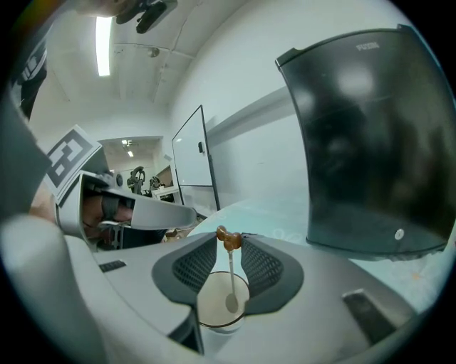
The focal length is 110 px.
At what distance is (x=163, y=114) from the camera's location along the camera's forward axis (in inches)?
93.52

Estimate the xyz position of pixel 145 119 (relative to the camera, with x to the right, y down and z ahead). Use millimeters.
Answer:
(-2097, -1563, 2095)

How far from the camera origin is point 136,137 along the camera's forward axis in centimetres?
206.4

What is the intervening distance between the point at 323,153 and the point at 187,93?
7.014ft

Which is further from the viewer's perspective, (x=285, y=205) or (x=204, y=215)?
(x=204, y=215)

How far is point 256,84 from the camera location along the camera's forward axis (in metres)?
0.650

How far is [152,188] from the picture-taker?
351.9 cm

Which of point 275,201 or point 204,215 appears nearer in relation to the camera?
point 275,201

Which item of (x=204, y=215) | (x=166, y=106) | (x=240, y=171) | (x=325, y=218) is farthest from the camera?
(x=166, y=106)

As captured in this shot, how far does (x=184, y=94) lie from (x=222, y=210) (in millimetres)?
2092

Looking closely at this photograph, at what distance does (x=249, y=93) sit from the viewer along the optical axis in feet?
2.354

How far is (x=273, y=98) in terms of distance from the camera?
65.5 cm

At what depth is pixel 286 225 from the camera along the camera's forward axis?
1.107 ft

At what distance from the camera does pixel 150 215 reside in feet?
0.264

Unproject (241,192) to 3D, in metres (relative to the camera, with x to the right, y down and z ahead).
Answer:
(0.142, 0.125, 1.216)

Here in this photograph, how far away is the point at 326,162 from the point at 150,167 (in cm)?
640.5

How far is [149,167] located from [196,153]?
5.262 m

